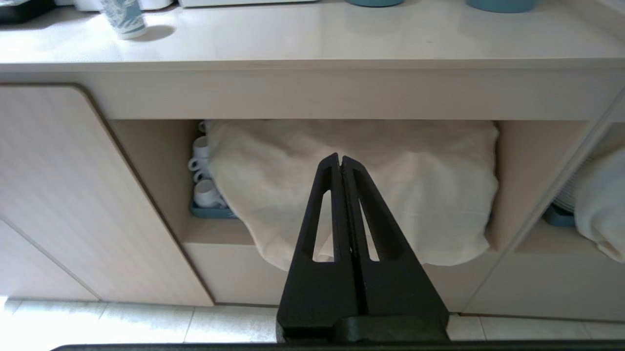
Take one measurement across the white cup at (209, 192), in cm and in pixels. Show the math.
True span ≈ 7.3 cm
Edges: (209, 207), (210, 180)
Span in pixels = √((210 - 209)² + (207 - 180)²) = 27 px
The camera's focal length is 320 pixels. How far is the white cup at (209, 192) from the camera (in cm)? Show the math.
Depth = focal length · true span / span in pixels = 320 · 7.3 / 27 = 86.5 cm
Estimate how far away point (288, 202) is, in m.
0.80
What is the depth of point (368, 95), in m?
0.49
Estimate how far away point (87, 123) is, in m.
0.55
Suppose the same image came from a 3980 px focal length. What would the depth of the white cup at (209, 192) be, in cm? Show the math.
Depth = focal length · true span / span in pixels = 3980 · 7.3 / 27 = 1076.1 cm
